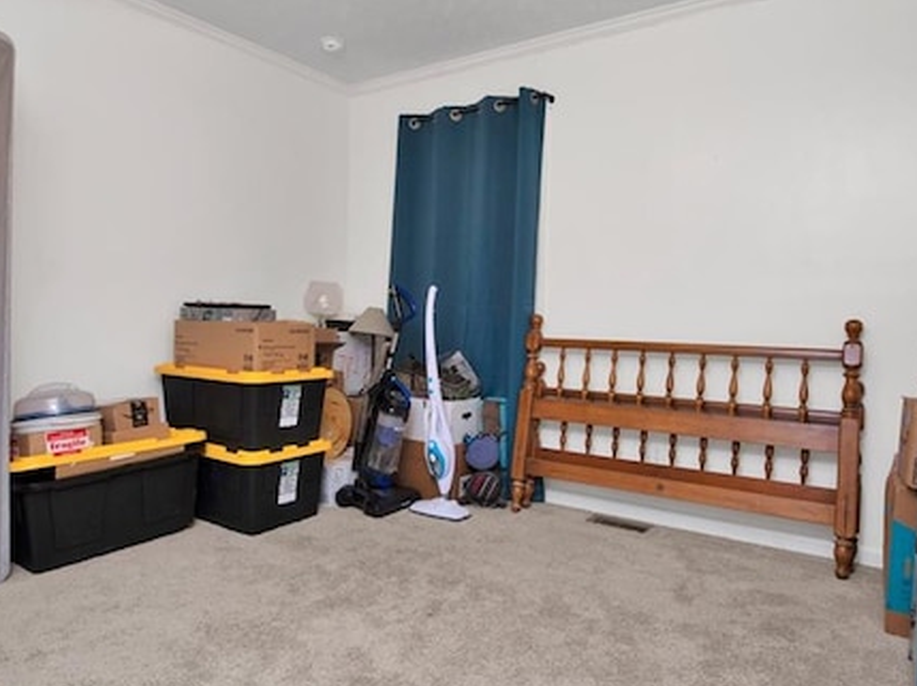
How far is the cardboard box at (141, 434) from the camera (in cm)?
267.2
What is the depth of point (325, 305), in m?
3.854
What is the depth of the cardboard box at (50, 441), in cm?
238.7
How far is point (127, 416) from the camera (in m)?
2.691
